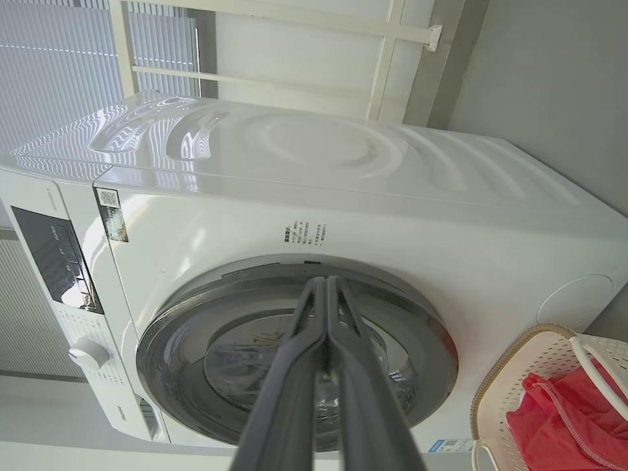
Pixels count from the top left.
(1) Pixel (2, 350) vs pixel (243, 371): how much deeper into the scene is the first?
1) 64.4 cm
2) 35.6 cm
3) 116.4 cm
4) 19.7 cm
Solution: 3)
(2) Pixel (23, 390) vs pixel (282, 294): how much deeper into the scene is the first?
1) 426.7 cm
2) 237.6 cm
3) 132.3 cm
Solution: 3)
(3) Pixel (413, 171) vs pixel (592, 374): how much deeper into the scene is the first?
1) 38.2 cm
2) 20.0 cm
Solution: 2)
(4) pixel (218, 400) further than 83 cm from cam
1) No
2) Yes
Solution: 1)
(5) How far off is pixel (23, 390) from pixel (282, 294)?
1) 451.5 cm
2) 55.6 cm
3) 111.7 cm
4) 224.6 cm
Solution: 4)
